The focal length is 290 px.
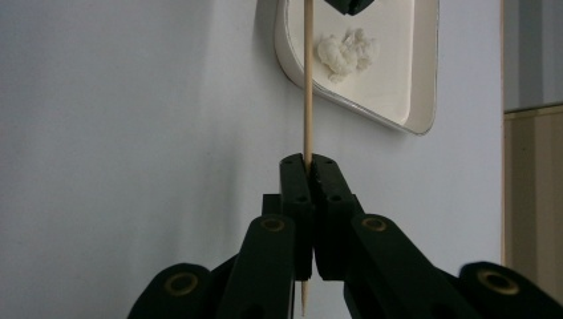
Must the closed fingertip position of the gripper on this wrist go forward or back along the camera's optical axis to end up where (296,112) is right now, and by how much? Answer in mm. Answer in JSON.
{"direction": "forward", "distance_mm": 46}

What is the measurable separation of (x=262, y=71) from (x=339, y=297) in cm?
13.5

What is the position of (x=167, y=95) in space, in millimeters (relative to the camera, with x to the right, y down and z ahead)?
(-45, -26, 115)

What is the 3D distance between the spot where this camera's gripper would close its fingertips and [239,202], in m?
0.037

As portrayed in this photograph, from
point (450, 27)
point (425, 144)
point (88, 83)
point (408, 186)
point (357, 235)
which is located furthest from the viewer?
point (450, 27)

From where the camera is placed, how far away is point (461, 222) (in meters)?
0.285

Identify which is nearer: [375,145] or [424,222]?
[375,145]

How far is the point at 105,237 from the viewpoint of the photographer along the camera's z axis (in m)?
0.098

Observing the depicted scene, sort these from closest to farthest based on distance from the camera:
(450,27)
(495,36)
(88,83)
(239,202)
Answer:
(88,83) < (239,202) < (450,27) < (495,36)

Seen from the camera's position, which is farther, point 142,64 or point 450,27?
point 450,27

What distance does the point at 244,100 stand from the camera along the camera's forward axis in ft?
0.451

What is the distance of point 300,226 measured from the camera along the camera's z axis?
2.91 inches

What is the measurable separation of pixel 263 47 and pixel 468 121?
0.268 metres

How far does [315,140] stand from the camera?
0.543 ft

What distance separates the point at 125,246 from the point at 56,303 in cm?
2.4

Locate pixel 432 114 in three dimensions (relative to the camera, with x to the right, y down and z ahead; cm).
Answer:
(11.4, -3.3, 21.7)

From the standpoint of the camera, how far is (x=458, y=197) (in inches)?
11.23

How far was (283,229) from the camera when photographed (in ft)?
0.215

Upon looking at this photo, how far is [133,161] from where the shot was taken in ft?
0.346

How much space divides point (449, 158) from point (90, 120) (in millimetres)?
288

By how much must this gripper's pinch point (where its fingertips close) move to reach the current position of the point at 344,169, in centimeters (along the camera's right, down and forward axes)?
(3.1, 0.0, 6.7)

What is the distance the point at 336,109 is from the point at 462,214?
0.670ft

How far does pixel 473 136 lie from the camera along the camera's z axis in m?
0.317

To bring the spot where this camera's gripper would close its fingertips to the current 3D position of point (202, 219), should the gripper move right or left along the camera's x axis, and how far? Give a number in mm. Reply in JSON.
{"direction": "left", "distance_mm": 42}

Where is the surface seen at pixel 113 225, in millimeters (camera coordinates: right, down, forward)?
(-58, 23, 100)

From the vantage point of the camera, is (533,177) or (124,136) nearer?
(124,136)

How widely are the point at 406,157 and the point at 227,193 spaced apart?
158mm
